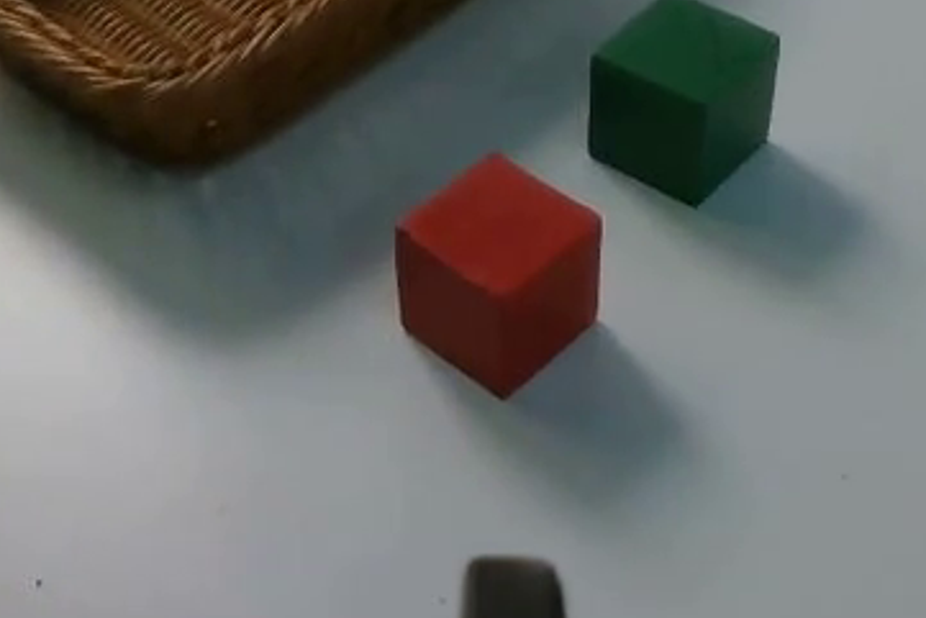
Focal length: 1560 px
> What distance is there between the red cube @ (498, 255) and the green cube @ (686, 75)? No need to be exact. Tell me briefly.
Estimated: 4 in.
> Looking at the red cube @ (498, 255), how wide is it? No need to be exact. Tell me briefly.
Something like 3 in.
